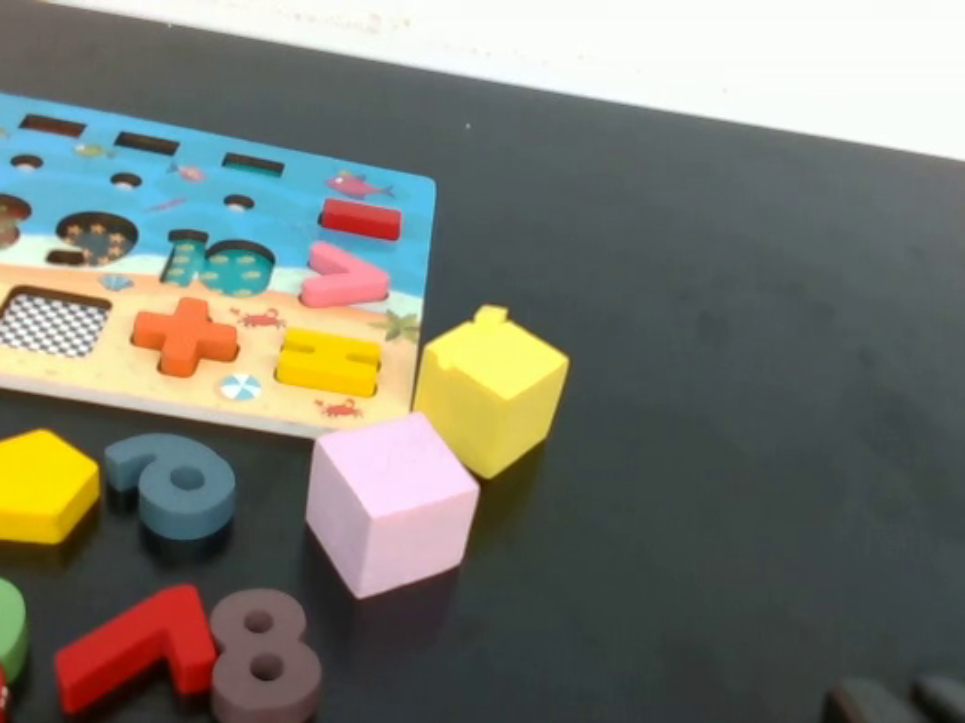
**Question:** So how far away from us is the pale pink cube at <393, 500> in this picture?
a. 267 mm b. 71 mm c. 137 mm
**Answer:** a.

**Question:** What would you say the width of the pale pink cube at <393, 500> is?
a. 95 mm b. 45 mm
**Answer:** b.

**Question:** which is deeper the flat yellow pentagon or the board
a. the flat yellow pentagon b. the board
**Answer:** b.

